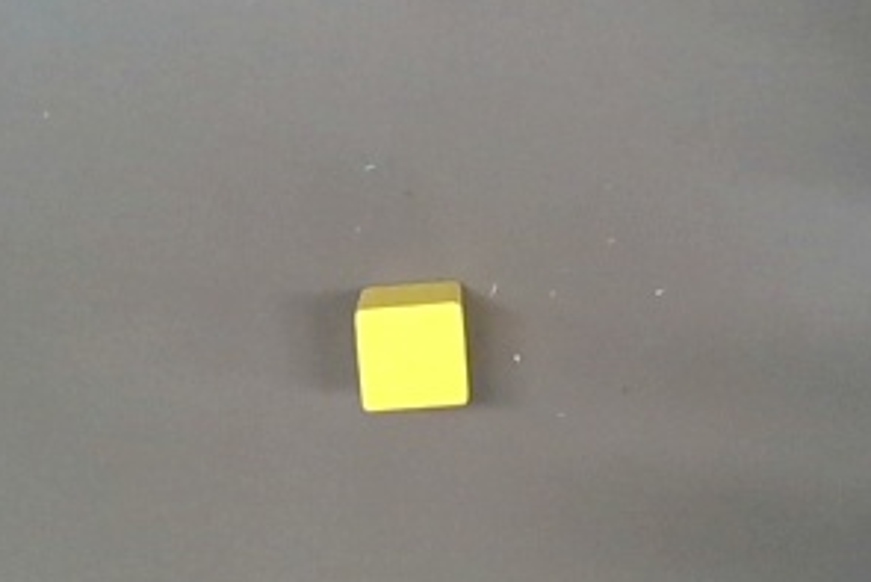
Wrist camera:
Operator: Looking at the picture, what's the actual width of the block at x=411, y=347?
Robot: 5.3 cm
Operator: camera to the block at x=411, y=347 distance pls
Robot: 52.6 cm
